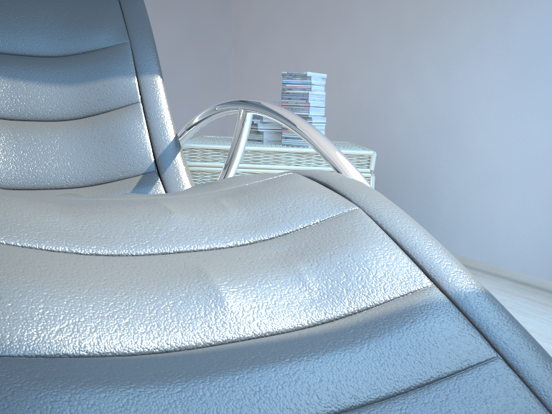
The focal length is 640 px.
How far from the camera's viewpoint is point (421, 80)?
9.80ft

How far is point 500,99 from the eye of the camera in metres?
2.59

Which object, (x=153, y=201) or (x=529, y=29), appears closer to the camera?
(x=153, y=201)

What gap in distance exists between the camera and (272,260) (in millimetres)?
770

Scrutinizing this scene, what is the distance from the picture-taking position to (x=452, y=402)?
1.98ft

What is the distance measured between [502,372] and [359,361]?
154 millimetres

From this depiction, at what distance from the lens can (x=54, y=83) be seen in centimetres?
163

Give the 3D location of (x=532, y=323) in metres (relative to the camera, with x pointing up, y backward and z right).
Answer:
(-0.38, -2.02, 0.83)

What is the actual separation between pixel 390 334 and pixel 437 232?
2.36 metres

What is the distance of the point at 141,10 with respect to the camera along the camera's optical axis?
1.85 metres

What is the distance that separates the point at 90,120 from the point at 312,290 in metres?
1.07

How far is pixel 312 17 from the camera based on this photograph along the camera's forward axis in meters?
3.76

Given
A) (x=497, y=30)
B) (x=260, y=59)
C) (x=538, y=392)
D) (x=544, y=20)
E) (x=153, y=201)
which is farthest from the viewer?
(x=260, y=59)

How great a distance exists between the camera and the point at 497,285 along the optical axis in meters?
2.48

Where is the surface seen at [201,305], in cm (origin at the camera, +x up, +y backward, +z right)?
(-10, -66, -8)

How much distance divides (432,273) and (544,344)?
1254 millimetres

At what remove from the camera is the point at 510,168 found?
2.56 meters

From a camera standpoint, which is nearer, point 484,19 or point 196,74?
point 484,19

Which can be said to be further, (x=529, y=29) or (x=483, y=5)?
(x=483, y=5)

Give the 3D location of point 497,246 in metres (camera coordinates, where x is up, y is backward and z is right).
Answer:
(-0.17, -2.63, 0.93)

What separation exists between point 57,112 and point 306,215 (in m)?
0.96

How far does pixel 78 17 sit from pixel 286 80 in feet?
3.16

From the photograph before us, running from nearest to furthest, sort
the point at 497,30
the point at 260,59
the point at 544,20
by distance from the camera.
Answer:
1. the point at 544,20
2. the point at 497,30
3. the point at 260,59
